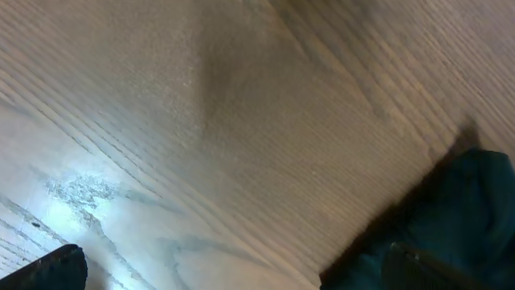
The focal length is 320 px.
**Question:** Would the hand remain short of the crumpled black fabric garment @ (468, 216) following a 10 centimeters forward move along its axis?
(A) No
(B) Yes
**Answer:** B

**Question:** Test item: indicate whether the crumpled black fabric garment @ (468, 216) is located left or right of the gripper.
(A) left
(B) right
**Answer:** B

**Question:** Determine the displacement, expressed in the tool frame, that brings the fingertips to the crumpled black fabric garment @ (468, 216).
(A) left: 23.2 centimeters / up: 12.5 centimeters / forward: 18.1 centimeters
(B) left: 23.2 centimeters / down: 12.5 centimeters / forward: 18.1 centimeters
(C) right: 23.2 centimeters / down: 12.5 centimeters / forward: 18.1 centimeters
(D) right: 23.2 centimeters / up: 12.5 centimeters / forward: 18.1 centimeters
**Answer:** C

